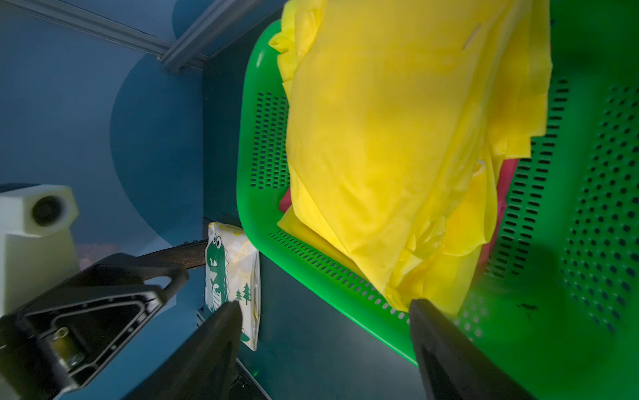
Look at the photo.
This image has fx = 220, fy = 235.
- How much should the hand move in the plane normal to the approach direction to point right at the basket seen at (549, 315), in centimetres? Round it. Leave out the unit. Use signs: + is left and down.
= -16, 6
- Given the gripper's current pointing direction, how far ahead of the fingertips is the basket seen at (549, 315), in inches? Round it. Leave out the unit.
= 2
